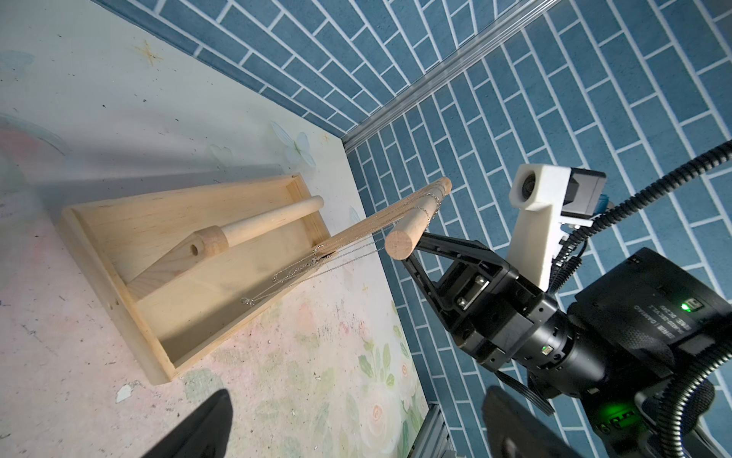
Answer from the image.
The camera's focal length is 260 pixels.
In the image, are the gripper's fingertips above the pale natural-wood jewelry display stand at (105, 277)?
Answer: No.
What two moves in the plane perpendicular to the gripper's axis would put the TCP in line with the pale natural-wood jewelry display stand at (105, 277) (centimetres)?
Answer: You'd move 19.9cm left and 2.3cm down.
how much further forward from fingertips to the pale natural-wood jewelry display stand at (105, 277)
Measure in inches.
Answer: About 4.2in.
